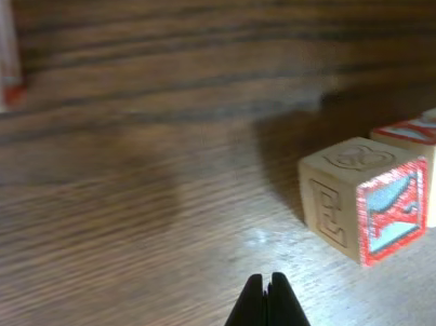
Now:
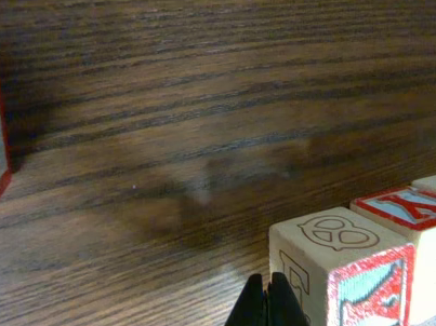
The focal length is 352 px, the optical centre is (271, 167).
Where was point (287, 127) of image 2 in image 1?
[302, 67]
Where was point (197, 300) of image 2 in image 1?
[215, 223]
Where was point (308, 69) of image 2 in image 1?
[324, 13]
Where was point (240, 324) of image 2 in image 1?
on the gripper
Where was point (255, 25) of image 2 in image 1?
out of view
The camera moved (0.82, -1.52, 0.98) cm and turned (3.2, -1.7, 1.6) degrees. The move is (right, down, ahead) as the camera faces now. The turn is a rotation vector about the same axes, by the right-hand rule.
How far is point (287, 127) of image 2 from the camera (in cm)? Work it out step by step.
In image 1: (302, 67)
Lens distortion: small
Corrected for the turn = (302, 67) rotated by (-3.2, 1.7, -1.6) degrees = (310, 87)
Parallax in y = 87 - 127 = -40 px
Pixels from centre = 87 - 167 = -80 px
Depth = (focal length * move down - pixels from centre * move ahead) / parallax = (352 * (-1.52) - (-80) * 0.98) / (-40) = (-535.04 - (-78.4)) / (-40) = -456.64 / (-40) = 11.4 cm
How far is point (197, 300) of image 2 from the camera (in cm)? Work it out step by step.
In image 1: (215, 223)
Lens distortion: small
Corrected for the turn = (215, 223) rotated by (-3.2, 1.7, -1.6) degrees = (227, 244)
Parallax in y = 244 - 300 = -56 px
Pixels from centre = 244 - 167 = 77 px
Depth = (focal length * move down - pixels from centre * move ahead) / parallax = (352 * (-1.52) - 77 * 0.98) / (-56) = (-535.04 - 75.46) / (-56) = -610.5 / (-56) = 10.9 cm
